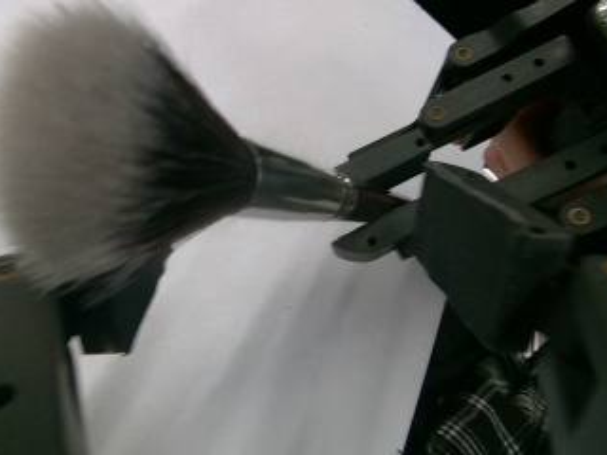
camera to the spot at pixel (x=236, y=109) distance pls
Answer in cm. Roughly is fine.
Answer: 24
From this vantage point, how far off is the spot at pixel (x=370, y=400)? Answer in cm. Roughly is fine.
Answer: 20
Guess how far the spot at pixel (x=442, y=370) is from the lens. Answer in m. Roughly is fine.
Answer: 0.28
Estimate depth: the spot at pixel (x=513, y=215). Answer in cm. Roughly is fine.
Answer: 7
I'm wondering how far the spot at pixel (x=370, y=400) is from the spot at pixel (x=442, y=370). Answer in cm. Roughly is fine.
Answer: 10
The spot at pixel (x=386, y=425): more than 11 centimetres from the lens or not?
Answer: Yes
